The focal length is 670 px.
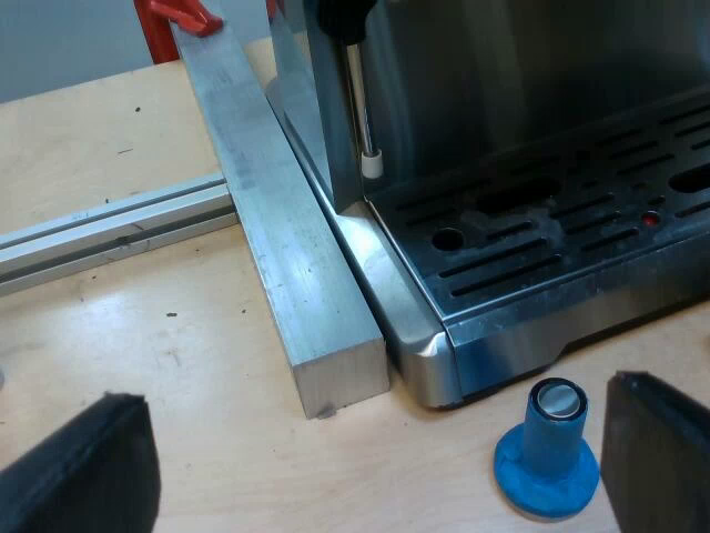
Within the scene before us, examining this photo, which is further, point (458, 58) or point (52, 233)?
point (52, 233)

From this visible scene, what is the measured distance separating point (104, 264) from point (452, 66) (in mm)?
282

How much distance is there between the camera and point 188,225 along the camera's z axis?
0.494 metres

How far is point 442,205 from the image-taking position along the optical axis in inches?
16.18

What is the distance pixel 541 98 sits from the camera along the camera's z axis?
16.57 inches

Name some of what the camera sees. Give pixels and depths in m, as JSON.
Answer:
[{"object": "espresso machine", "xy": [499, 78], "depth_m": 0.399}, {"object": "slotted drip tray", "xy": [555, 239], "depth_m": 0.382}, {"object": "desk", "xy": [133, 366], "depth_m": 0.423}]

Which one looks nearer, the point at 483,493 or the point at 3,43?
the point at 483,493

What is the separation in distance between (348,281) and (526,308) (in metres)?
0.099

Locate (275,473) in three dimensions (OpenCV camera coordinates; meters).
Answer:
(-0.047, 0.102, 0.362)

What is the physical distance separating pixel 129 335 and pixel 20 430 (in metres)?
0.083

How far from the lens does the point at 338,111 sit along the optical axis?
0.380m

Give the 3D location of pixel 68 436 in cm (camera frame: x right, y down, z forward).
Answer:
(-4.3, 2.2, 9.8)

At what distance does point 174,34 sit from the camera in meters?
0.624

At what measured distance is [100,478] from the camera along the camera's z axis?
0.097m

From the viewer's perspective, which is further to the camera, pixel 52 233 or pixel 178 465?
pixel 52 233

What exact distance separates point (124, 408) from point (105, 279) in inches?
15.79

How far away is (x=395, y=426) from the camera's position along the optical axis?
374mm

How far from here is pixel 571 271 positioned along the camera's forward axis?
364 millimetres
